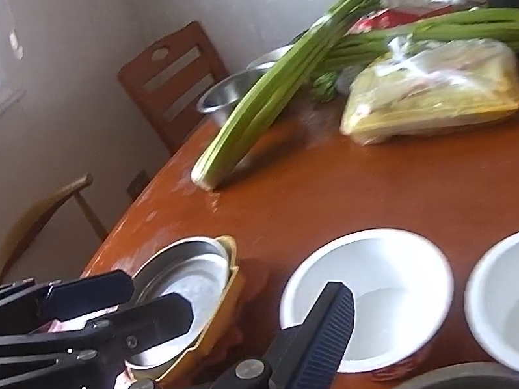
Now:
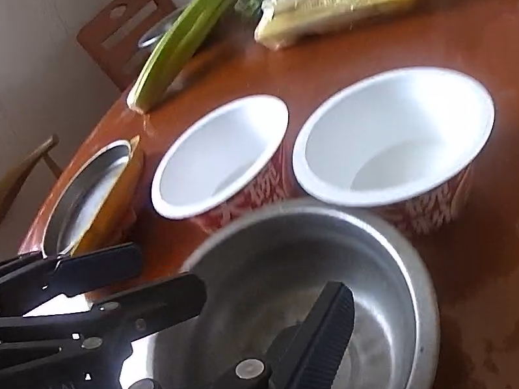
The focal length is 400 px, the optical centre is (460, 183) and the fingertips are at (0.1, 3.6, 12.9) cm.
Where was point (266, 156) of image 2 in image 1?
[438, 314]
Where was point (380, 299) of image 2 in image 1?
out of view
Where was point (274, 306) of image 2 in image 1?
out of view
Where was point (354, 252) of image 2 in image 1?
out of view
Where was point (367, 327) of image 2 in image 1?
out of view
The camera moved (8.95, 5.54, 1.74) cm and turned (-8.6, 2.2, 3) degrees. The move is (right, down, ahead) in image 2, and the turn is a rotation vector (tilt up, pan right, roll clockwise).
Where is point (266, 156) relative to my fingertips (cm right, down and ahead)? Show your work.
In image 1: (438, 314)
Lens distortion: too large to triangulate
Depth by eye ≈ 20.3 cm
Right of the camera ≈ -10.8 cm
Down from the camera ≈ -1.5 cm
Offset = (right, down, depth) − fingertips = (-10.8, -1.5, 20.3) − (0.1, 3.6, 12.9) = (-10.9, -5.1, 7.4) cm
Is that point where the fingertips would close? no
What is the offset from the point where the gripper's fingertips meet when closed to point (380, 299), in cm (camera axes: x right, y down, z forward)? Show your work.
In image 1: out of view, so can't triangulate
Depth by eye ≈ 17.6 cm
Right of the camera ≈ -3.7 cm
Down from the camera ≈ 5.3 cm
Offset = (right, down, depth) − fingertips = (-3.7, 5.3, 17.6) − (0.1, 3.6, 12.9) = (-3.8, 1.7, 4.7) cm
Is that point where the fingertips would close? no
